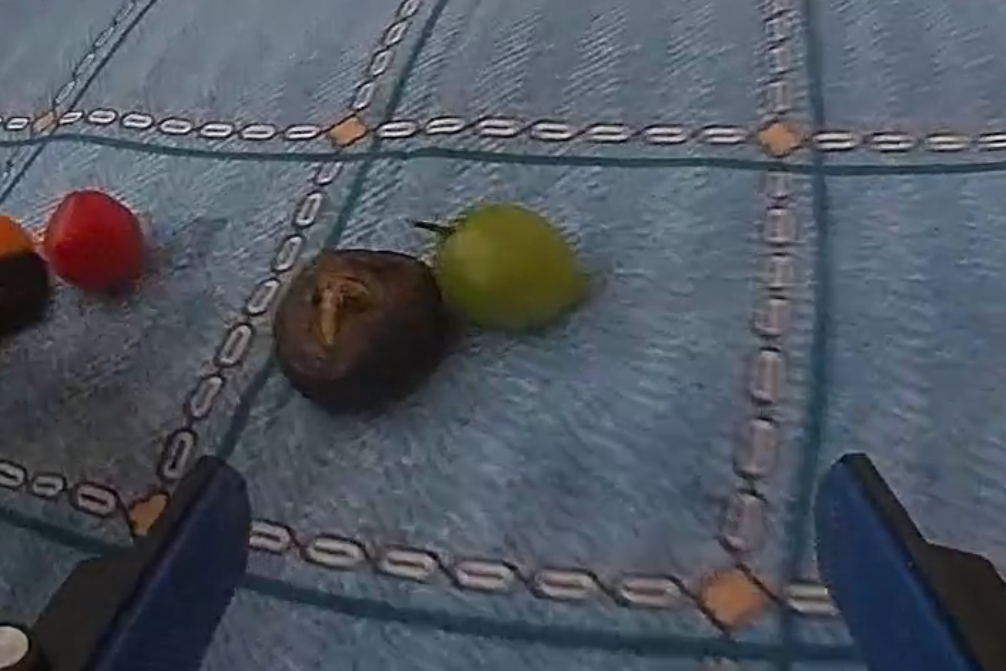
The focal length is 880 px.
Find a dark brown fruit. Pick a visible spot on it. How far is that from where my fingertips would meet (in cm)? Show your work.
Where the fingertips would meet: pixel (530, 482), depth: about 12.9 cm
Dark brown fruit: pixel (364, 318), depth: about 18.2 cm
Forward = object depth - fingertip depth = 18.2 - 12.9 = 5.3 cm
Right of the fingertips: about -3.5 cm
Down from the fingertips: about -2.0 cm
Distance = sqrt(forward^2 + right^2 + down^2) = sqrt(5.3^2 + (-3.5)^2 + (-2.0)^2) = 6.7 cm
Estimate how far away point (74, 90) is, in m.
0.296
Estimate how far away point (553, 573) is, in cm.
15.8
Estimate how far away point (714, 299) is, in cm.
19.7
